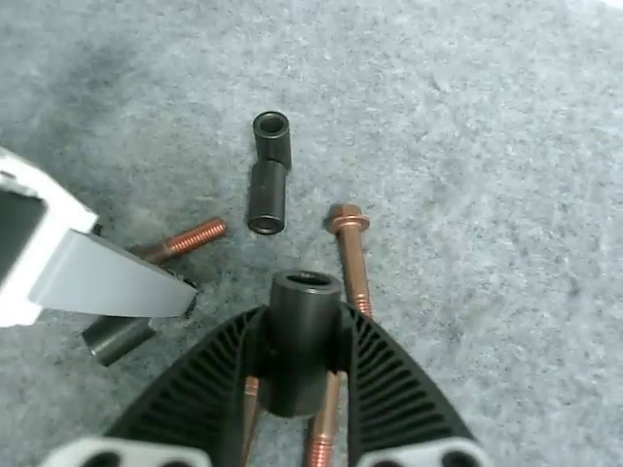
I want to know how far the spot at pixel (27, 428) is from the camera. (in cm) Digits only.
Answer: 17
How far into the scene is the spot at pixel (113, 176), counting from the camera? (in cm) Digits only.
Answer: 23
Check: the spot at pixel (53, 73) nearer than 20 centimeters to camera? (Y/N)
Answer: N
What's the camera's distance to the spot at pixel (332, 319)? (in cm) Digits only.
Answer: 12
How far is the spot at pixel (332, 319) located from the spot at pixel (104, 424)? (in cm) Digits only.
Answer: 11
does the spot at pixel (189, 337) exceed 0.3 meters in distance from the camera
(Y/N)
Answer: N
